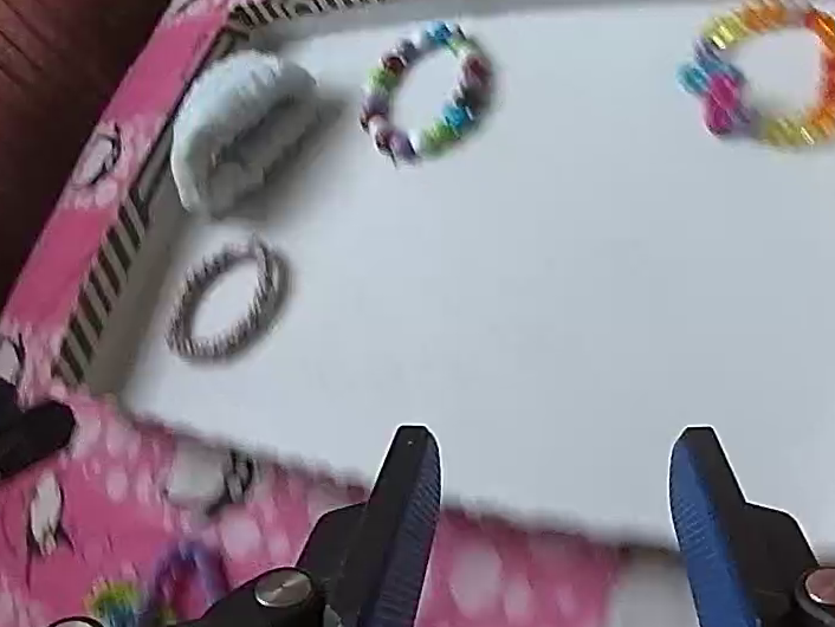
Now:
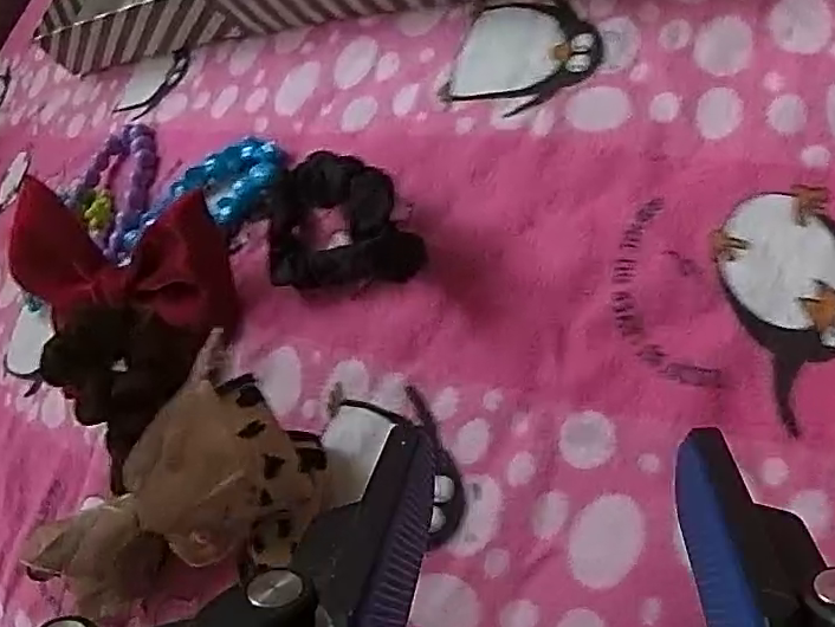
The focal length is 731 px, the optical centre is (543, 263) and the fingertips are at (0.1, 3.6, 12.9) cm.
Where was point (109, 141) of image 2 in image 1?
[168, 549]
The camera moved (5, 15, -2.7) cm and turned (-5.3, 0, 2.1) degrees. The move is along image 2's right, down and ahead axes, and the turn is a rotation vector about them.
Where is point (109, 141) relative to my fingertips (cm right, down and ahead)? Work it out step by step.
In image 1: (168, 549)
Lens distortion: too large to triangulate
Depth: about 27.7 cm
Right of the camera: about -19.1 cm
Down from the camera: about -5.4 cm
From the fingertips = (right, down, depth) - fingertips = (-19.1, -5.4, 27.7) - (0.1, 3.6, 12.9) = (-19.2, -9.0, 14.8) cm
If I closed now, would that point be between the fingertips? no
